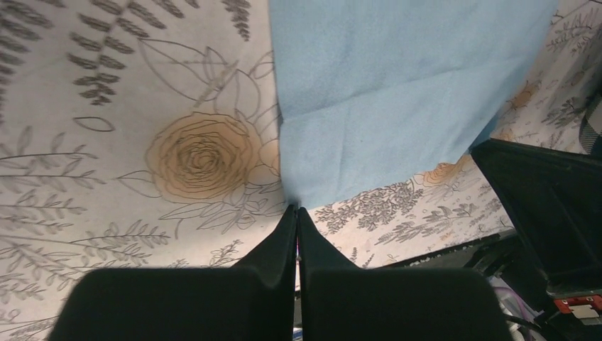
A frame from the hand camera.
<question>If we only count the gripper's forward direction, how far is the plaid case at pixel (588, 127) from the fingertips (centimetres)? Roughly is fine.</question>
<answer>8</answer>
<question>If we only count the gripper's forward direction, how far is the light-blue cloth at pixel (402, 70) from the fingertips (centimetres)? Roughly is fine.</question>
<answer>3</answer>
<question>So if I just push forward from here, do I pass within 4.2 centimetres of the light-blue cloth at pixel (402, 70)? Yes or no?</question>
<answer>No</answer>
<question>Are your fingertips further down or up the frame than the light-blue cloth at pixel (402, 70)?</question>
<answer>Down</answer>
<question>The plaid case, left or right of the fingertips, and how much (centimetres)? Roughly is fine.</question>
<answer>20 right</answer>
